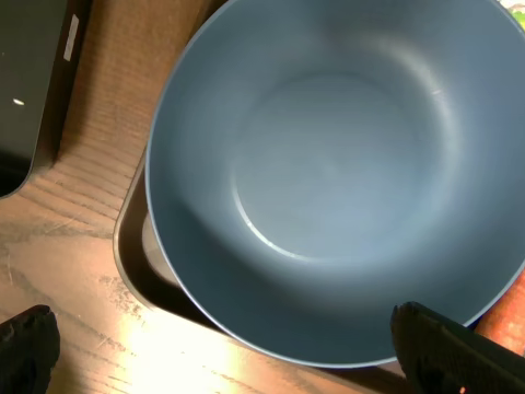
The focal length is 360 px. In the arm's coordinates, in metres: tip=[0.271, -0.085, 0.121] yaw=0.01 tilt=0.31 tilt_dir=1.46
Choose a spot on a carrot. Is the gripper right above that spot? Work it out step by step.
Carrot: at (505, 326)
Spot straight below the gripper: (213, 225)
Error right in the picture ≈ 0.179 m
Error up in the picture ≈ -0.062 m
Picture right, in the arm's axes = (cos(yaw), sin(yaw)) = (cos(0.01), sin(0.01)) = (1.000, 0.010)
Picture up, in the arm's axes = (-sin(yaw), cos(yaw)) = (-0.010, 1.000)
Move = error right * picture right + error up * picture up = 0.179 * (1.000, 0.010) + (-0.062) * (-0.010, 1.000) = (0.180, -0.060) m
Goal = tip + move = (0.271, -0.085) + (0.180, -0.060) = (0.451, -0.145) m
Distance to move = sqrt(0.180^2 + (-0.060)^2) = 0.190 m
Lined up (within 0.02 m)? 0.190 >= 0.02, so no
